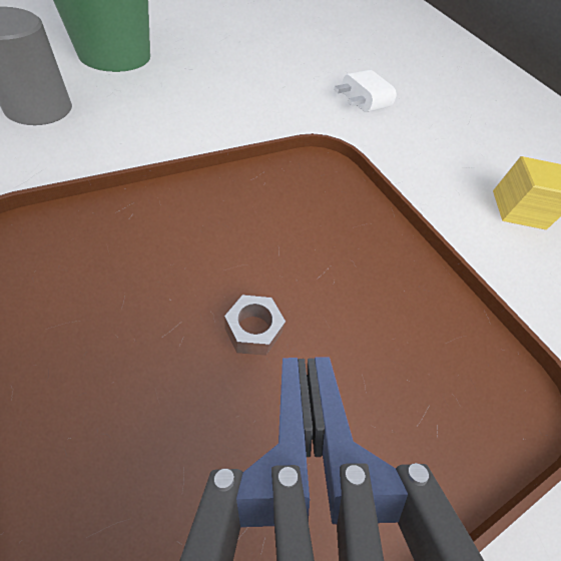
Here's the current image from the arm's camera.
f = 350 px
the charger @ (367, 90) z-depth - 316 mm
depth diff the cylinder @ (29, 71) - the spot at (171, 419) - 76 mm
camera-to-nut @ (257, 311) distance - 183 mm
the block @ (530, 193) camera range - 241 mm
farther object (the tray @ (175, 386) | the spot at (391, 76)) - the spot at (391, 76)
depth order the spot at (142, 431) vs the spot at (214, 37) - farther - the spot at (214, 37)
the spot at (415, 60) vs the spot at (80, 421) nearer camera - the spot at (80, 421)
